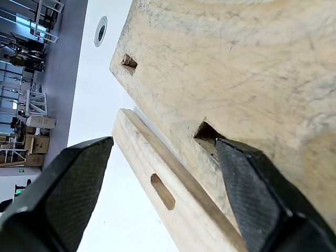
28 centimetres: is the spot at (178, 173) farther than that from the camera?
No
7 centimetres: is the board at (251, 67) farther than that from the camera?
Yes
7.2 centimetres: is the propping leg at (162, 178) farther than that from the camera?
Yes
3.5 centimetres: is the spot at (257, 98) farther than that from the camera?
Yes
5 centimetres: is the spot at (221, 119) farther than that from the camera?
Yes
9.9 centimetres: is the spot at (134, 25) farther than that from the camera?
Yes
